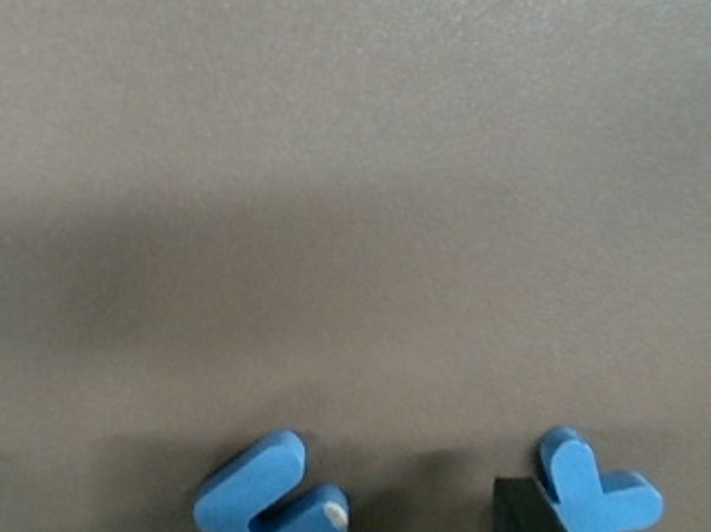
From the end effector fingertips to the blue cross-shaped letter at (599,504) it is 0.068 m.
